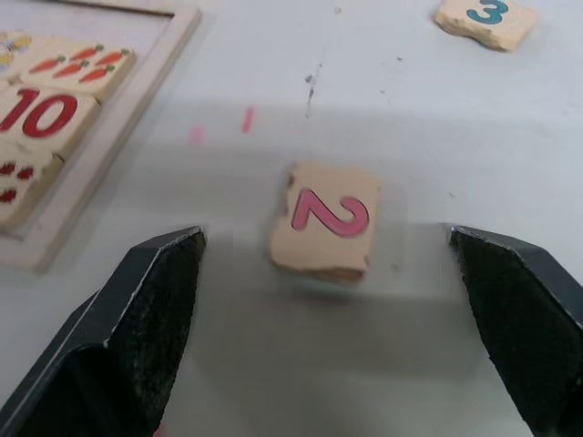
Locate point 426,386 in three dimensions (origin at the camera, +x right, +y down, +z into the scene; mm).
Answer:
(32, 40, 83)

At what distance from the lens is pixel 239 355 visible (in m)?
0.088

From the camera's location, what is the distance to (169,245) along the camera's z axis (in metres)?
0.082

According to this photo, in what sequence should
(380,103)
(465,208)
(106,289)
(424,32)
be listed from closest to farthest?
(106,289)
(465,208)
(380,103)
(424,32)

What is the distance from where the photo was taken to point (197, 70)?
0.142 m

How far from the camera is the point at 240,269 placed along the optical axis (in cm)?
9.9

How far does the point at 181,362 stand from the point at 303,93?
10.0 centimetres

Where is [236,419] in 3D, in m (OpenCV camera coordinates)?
(-0.012, 0.046, 0.080)

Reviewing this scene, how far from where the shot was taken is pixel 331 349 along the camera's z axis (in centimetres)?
8.8

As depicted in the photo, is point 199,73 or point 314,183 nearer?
point 314,183

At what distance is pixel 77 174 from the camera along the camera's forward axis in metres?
0.112

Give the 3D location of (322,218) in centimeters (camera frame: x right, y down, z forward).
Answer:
(0.9, 0.0, 10.5)

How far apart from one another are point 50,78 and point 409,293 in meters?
0.148

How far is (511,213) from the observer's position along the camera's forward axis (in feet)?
0.351

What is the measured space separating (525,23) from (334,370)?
16.3cm

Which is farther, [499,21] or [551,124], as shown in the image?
[499,21]

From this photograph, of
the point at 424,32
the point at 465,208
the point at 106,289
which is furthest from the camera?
the point at 424,32

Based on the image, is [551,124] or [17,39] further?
[17,39]

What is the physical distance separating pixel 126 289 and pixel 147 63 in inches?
4.31

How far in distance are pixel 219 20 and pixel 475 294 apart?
0.150 m

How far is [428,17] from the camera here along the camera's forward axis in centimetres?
15.8

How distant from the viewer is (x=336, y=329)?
91 millimetres
